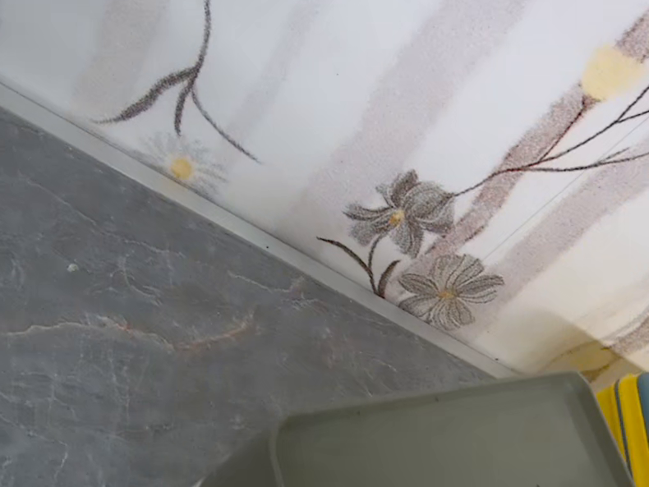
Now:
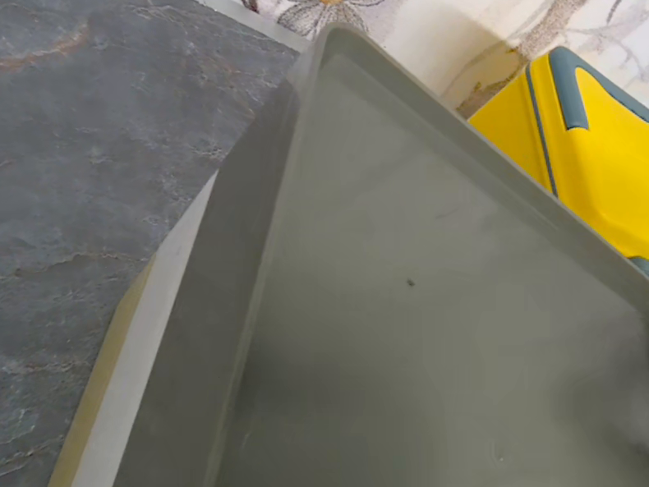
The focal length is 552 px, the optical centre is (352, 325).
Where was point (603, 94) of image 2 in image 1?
out of view
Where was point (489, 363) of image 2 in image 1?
out of view
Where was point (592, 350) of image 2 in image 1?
out of view
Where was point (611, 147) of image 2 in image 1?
out of view
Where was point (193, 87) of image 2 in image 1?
[322, 366]
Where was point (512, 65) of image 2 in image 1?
[605, 358]
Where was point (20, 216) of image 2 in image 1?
[171, 472]
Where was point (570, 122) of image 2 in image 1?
out of view
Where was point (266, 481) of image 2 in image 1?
out of view
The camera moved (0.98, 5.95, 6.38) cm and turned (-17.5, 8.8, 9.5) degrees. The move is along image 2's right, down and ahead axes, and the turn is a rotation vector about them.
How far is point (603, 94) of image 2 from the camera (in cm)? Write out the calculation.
Match in image 1: out of view, so can't triangulate
Estimated depth ~ 46.0 cm
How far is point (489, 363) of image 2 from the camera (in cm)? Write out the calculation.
Match in image 1: out of view, so can't triangulate
Estimated depth ~ 17.2 cm
